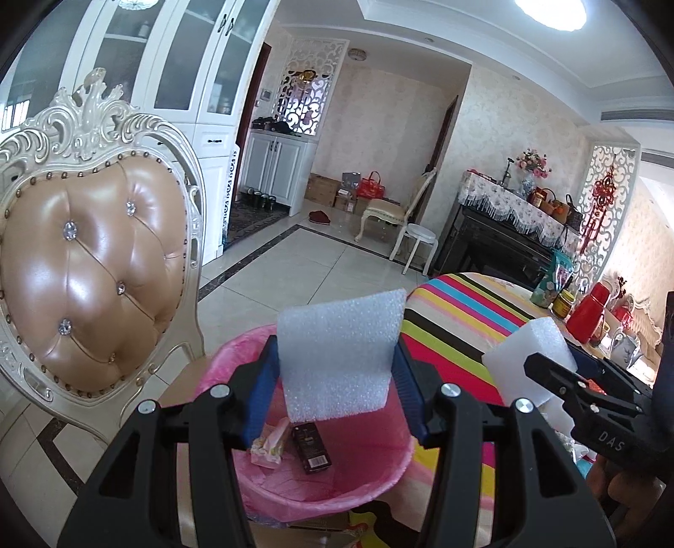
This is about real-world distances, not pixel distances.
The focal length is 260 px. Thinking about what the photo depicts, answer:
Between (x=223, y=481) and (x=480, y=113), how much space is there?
3108mm

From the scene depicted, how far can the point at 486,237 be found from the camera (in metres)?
2.250

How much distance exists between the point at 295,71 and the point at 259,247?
2.421 m

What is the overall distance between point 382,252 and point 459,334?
245.5 cm

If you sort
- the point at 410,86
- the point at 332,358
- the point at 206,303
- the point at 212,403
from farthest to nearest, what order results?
the point at 410,86, the point at 206,303, the point at 332,358, the point at 212,403

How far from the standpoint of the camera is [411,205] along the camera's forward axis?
272.2 cm

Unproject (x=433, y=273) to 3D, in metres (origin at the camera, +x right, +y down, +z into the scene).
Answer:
(1.055, -0.040, 2.671)

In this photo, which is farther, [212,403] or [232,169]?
[232,169]

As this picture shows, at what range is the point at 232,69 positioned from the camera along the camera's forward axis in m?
1.084

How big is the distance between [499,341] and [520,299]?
17.20 inches

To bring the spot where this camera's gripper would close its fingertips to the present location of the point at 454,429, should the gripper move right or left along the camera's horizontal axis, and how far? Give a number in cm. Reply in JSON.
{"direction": "right", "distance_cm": 3.2}

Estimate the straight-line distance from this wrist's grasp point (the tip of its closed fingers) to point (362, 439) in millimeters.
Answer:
284

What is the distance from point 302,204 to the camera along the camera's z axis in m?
3.685

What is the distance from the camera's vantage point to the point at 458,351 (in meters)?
0.446

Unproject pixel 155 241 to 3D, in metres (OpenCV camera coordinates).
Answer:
(-0.313, -0.063, 0.371)

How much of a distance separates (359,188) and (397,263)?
5.404ft

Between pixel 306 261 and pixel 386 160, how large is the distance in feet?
8.139

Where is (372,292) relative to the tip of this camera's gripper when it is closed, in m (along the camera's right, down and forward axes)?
(0.297, 0.088, 1.961)

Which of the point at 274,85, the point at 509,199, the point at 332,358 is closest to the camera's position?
the point at 332,358

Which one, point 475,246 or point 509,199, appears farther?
point 475,246

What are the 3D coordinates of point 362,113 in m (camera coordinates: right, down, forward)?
(0.419, -2.578, 3.498)

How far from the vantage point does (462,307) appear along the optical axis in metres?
0.602

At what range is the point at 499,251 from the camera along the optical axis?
7.463 ft

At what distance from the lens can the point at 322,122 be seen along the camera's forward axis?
288.9 centimetres

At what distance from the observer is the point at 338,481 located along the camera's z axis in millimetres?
314

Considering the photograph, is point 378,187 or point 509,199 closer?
point 509,199

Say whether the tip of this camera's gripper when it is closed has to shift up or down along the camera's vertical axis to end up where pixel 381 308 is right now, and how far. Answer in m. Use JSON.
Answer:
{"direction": "up", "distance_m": 0.023}
